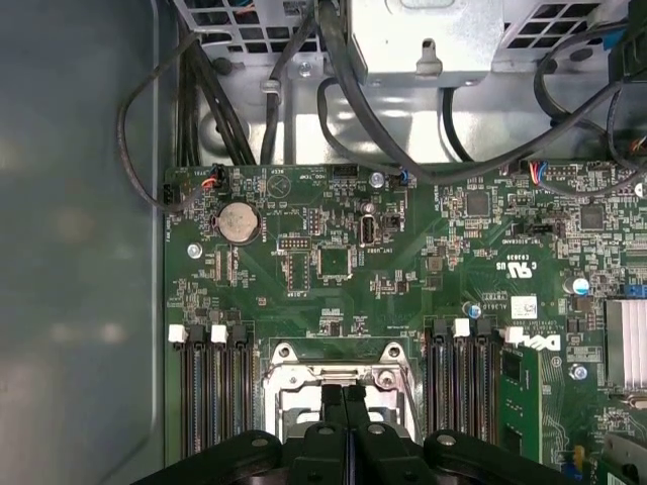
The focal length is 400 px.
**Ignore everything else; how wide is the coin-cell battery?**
0.022 metres

